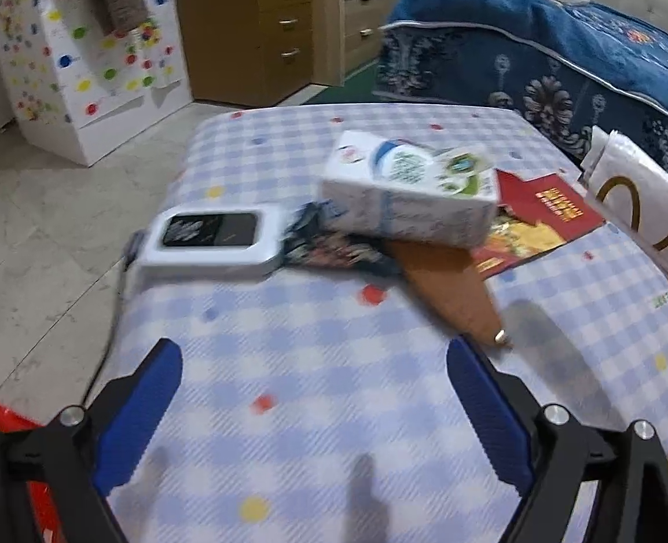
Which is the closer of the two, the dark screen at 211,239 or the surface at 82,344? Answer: The dark screen at 211,239 is nearer.
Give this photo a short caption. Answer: Gripper over a cluttered checked tablecloth
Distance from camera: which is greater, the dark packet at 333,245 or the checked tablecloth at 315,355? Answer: The dark packet, I'd say.
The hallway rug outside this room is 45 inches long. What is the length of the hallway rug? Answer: 45 inches
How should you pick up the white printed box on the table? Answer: Grip it gently by its sides so the cardboard isn't crushed, and lift it straight up off the things beneath it.
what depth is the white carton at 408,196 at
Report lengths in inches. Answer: Depth: 7.7 inches.
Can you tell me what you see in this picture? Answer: My open gripper is over a table with a blue and white checked cloth, on which sit a white printed box, a white device with a dark panel, a dark patterned packet, something brown and tapered, and some red printed items, with a bed and wooden drawers behind.
